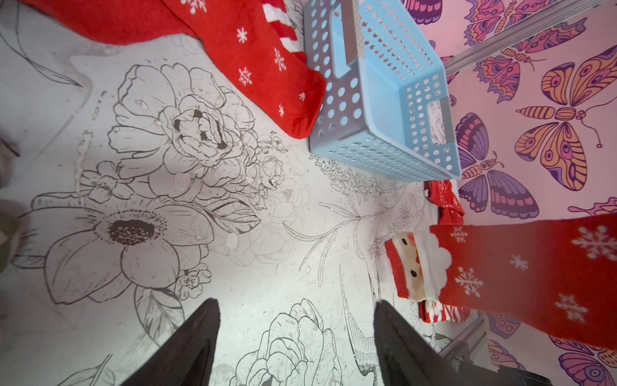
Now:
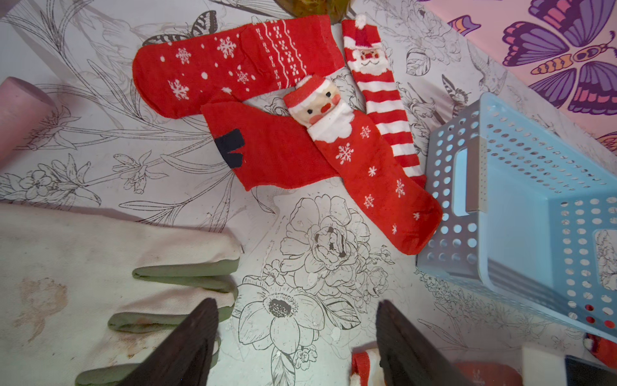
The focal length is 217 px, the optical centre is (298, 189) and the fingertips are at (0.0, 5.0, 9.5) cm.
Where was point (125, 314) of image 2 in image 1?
out of view
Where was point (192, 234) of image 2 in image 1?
out of view
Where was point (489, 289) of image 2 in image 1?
[375, 136]
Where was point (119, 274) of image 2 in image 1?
out of view
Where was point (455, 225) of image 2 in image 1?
[338, 89]
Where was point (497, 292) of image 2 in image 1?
[382, 138]
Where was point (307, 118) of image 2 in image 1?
out of view
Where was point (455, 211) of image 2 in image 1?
[337, 73]
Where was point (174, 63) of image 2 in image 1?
out of view
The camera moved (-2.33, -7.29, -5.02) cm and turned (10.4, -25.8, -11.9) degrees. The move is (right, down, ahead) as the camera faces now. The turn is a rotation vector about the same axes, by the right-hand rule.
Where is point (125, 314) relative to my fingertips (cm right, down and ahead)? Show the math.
In image 1: out of view, so can't triangulate
Depth ~ 16.7 cm
Right of the camera ~ -13.3 cm
Down from the camera ~ 9.1 cm
From the fingertips = (right, down, depth) - fingertips = (-13.3, 9.1, 16.7) - (0.0, 5.0, 9.5) = (-13.3, 4.1, 7.2) cm
If I closed now, would that point be between the fingertips? no
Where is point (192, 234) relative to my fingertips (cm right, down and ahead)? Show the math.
In image 1: out of view, so can't triangulate
Depth ~ 19.6 cm
Right of the camera ~ -9.5 cm
Down from the camera ~ 3.8 cm
From the fingertips = (right, down, depth) - fingertips = (-9.5, 3.8, 19.6) - (0.0, 5.0, 9.5) = (-9.5, -1.2, 10.1) cm
If I closed now, would that point be between the fingertips? no
